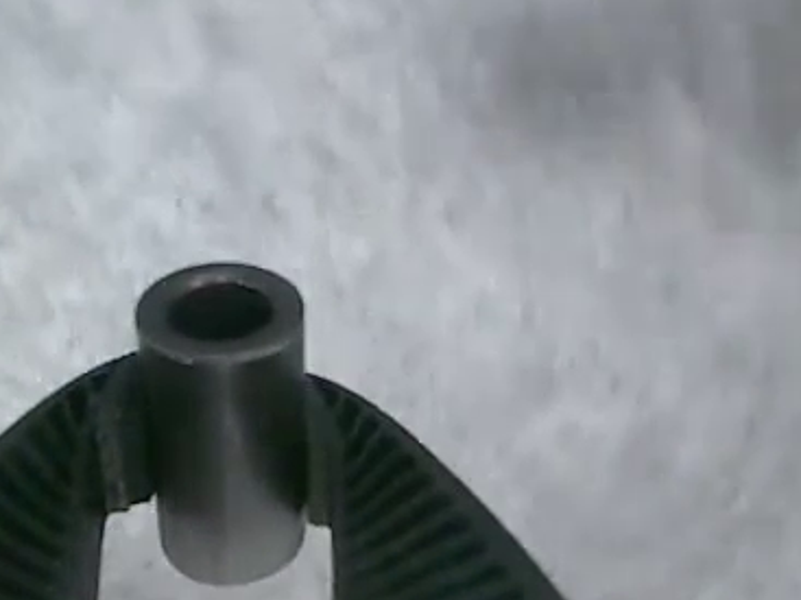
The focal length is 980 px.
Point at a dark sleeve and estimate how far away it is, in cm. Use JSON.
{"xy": [223, 452], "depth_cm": 11.8}
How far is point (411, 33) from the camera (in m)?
0.178
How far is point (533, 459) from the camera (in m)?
0.227
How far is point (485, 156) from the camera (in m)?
0.189
